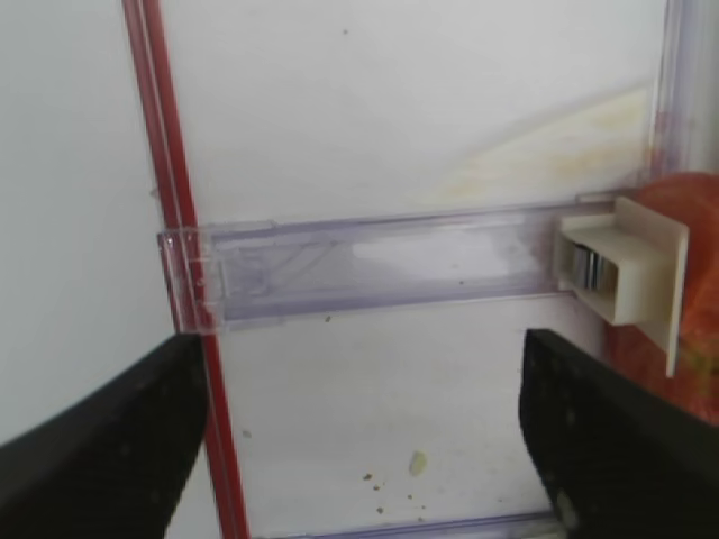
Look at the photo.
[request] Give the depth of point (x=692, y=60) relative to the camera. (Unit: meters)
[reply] 0.179 meters.
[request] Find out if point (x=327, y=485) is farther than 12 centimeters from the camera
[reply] Yes.
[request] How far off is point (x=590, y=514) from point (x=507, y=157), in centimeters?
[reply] 12.1 centimeters.
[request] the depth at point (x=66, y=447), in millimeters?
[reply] 74 millimeters.
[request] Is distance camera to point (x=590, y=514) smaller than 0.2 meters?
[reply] Yes.
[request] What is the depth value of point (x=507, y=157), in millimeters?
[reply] 186 millimeters.
